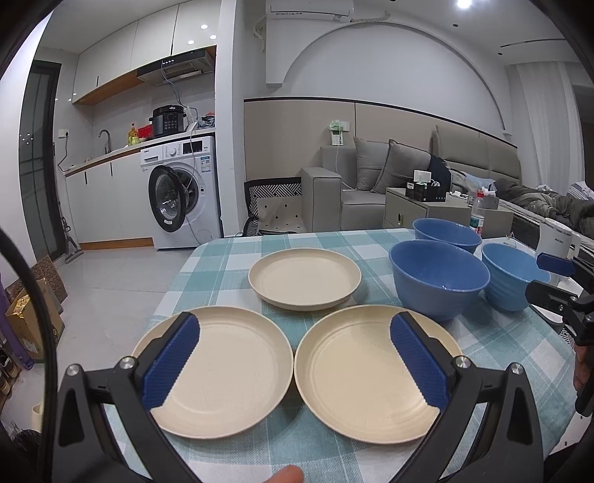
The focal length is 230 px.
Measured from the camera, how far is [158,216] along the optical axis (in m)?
1.461

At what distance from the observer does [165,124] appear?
1.354 metres

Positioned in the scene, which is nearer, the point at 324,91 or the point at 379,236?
the point at 379,236

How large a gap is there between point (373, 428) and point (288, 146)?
2.113 meters

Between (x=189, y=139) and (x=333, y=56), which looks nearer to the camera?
(x=189, y=139)

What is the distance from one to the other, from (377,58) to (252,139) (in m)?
1.575

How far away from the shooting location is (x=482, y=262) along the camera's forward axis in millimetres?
274

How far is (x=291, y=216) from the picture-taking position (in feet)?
7.258

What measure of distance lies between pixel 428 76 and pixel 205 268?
2.829 metres

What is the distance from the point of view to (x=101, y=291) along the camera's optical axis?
1.089m

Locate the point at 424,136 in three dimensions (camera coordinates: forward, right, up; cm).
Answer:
(193.9, 137.7, 117.9)

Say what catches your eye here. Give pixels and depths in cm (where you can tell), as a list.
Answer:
- sofa [362,198]: 153.1 cm
- table [512,349]
- washing machine [181,193]: 128.3 cm

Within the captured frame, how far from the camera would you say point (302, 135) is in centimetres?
191.8

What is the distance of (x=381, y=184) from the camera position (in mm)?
1676

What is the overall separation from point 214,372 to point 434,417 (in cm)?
24.5

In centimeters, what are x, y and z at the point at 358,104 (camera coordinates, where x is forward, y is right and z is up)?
(181.4, 60.3, 136.3)

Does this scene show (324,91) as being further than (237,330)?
Yes

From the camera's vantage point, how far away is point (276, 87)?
5.756ft
